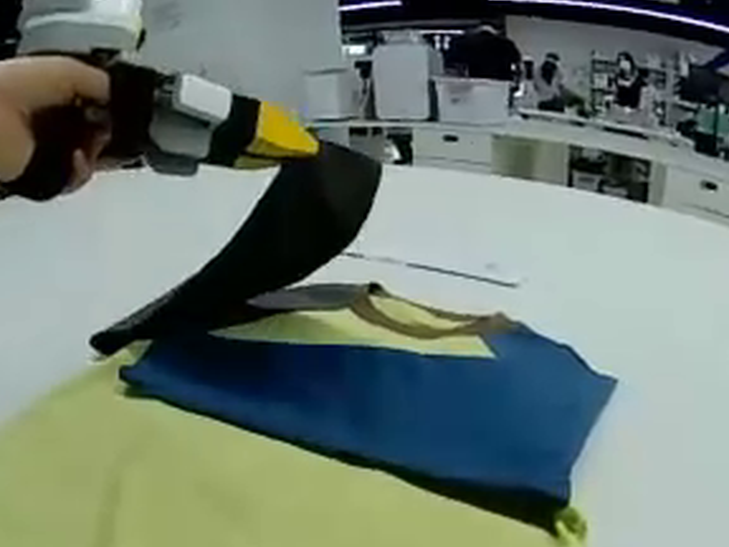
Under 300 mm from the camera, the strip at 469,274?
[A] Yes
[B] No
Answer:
[B]
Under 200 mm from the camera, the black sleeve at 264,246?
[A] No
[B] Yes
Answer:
[A]
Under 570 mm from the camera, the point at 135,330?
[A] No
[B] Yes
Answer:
[B]
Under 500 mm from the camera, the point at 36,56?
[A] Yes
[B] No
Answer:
[A]
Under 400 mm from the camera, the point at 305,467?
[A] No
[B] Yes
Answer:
[B]
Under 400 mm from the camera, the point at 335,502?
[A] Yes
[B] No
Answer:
[A]
